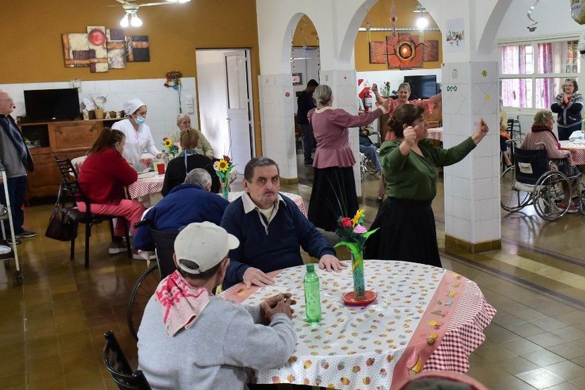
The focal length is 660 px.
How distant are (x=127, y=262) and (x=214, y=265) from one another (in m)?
4.57

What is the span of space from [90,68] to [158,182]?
461cm

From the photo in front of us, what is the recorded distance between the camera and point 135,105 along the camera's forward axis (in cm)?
786

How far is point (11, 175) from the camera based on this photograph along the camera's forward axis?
737 cm

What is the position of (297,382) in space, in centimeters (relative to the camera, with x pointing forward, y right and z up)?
(228, 2, -63)

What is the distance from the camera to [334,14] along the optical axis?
27.3 feet

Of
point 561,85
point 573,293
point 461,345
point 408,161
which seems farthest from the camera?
point 561,85

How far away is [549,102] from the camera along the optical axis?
11.3 m

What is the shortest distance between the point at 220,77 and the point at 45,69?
2944 mm

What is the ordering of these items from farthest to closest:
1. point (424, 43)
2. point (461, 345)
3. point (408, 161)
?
point (424, 43)
point (408, 161)
point (461, 345)

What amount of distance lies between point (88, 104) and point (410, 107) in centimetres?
719

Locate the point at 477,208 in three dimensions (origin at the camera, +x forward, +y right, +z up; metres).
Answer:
(5.84, 1.67, -0.13)

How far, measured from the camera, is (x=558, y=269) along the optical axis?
5330mm

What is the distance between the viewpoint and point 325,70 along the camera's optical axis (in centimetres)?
869

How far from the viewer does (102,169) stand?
6013mm

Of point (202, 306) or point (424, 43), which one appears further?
point (424, 43)

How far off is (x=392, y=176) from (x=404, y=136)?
26cm

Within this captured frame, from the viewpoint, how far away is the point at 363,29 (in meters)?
12.1

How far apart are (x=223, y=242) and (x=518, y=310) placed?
3.04 meters

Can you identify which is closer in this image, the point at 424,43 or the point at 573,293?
the point at 573,293

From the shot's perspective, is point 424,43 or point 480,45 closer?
point 480,45

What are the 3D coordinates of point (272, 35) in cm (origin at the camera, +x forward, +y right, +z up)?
(1051, -30, 252)

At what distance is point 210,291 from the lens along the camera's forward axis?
7.13 feet
